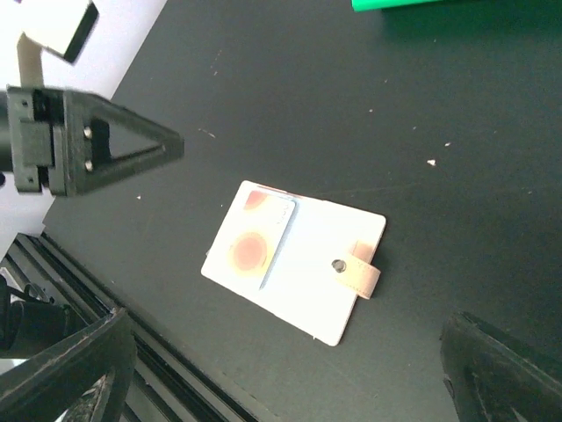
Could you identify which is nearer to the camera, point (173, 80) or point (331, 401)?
point (331, 401)

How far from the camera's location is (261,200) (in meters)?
0.331

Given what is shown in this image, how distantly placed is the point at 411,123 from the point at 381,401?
8.26 inches

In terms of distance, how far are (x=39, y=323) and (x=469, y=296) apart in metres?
0.434

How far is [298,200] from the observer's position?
310 millimetres

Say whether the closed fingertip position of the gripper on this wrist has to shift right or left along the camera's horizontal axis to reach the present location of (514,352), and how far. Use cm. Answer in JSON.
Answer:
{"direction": "right", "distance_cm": 4.5}

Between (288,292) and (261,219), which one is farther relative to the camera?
(261,219)

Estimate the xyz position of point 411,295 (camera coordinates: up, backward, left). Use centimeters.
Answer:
(-5.7, -23.5, -9.2)

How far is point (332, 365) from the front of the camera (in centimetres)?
24.6

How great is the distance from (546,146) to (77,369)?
277mm

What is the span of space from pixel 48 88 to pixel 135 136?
319mm

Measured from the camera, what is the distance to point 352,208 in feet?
0.919

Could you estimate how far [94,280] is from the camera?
0.448 metres

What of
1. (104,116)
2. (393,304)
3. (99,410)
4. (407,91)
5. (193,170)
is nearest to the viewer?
(99,410)

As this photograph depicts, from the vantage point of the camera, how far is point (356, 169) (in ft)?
0.970

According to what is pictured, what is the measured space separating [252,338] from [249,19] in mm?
424

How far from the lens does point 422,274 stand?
9.26 inches

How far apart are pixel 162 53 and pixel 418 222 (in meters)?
0.540

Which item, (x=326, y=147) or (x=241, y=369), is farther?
(x=326, y=147)

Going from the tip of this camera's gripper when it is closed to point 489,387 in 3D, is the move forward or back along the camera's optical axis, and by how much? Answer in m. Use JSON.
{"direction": "back", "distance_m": 0.023}

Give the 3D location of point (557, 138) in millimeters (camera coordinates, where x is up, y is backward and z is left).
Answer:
(48, -222, -183)

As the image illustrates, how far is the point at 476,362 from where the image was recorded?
76 millimetres

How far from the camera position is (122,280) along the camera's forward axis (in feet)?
1.363

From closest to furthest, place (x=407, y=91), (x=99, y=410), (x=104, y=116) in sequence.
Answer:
1. (x=99, y=410)
2. (x=104, y=116)
3. (x=407, y=91)

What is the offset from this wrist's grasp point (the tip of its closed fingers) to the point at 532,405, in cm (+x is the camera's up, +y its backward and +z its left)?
(-0.1, 3.5, -4.2)

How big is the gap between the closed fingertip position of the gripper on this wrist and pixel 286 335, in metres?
0.189

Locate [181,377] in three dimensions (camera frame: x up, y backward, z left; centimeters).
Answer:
(-15.5, -32.0, 9.0)
